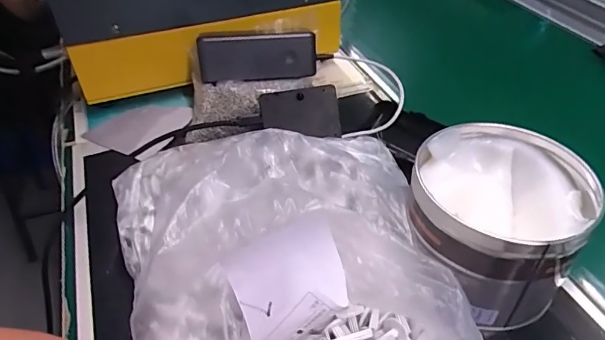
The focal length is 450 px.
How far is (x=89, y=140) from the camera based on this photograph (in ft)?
1.725

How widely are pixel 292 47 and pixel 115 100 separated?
23.5 cm

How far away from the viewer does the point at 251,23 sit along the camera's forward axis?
0.549 metres

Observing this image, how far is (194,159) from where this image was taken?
37.4 cm

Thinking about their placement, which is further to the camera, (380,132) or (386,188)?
(380,132)

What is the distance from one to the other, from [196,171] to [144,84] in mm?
263

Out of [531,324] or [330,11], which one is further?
[330,11]

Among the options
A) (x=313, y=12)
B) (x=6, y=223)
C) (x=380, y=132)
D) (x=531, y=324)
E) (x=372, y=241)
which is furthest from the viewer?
(x=6, y=223)

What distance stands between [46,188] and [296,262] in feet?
5.076

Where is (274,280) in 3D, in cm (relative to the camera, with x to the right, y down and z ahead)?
(-1.8, 7.4, 30.0)

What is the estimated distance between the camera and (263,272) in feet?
0.981

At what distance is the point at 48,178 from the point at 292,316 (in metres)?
1.543

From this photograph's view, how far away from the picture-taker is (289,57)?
503mm

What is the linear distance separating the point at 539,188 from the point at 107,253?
36.2 cm

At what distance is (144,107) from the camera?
57.1 centimetres

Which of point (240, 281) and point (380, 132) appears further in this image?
point (380, 132)

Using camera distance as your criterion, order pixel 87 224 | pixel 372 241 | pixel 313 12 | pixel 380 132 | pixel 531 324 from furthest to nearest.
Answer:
pixel 313 12 → pixel 380 132 → pixel 87 224 → pixel 531 324 → pixel 372 241

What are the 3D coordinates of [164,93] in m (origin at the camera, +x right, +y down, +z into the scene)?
(-0.173, -0.095, 0.572)

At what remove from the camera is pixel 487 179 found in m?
0.368

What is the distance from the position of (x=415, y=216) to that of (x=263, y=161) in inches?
5.11

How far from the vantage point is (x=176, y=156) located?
400 millimetres

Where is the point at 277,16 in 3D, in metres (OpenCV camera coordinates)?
(-0.030, -0.185, 0.550)

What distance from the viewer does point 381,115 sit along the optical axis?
503 mm
